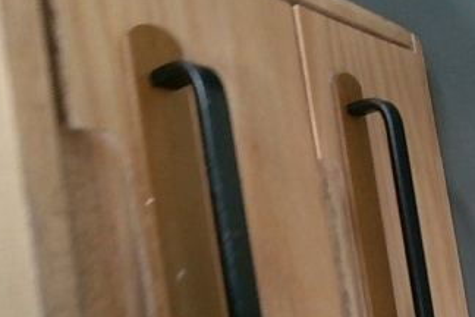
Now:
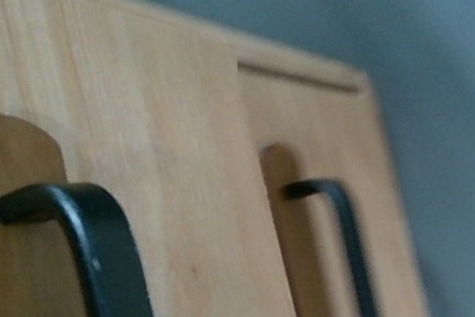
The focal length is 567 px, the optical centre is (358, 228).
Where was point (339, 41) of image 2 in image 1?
[395, 8]
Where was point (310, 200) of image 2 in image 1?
[363, 124]
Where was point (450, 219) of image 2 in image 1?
out of view
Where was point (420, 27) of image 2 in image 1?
out of view
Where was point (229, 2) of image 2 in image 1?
out of view
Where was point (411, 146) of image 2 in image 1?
[450, 97]
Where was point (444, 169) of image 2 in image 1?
out of view
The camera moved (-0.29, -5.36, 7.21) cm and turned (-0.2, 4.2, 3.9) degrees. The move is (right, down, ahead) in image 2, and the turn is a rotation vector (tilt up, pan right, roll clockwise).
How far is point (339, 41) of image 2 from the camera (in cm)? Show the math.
Match in image 1: (395, 8)
Lens distortion: small
Corrected for the turn = (395, 8) rotated by (0.2, -4.2, -3.9) degrees = (338, 5)
Parallax in y = 5 - 41 = -36 px
Pixels from centre = 5 - 228 = -223 px
Depth = (focal length × move down - pixels from centre × move ahead) / parallax = (567 × (-5.36) - (-223) × 7.21) / (-36) = (-3039.12 - (-1607.83)) / (-36) = -1431.29 / (-36) = 39.8 cm
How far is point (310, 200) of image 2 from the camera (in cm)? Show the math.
Match in image 1: (363, 124)
Lens distortion: small
Corrected for the turn = (363, 124) rotated by (0.2, -4.2, -3.9) degrees = (314, 123)
Parallax in y = 123 - 200 = -77 px
Pixels from centre = 123 - 228 = -105 px
Depth = (focal length × move down - pixels from centre × move ahead) / parallax = (567 × (-5.36) - (-105) × 7.21) / (-77) = (-3039.12 - (-757.05)) / (-77) = -2282.07 / (-77) = 29.6 cm
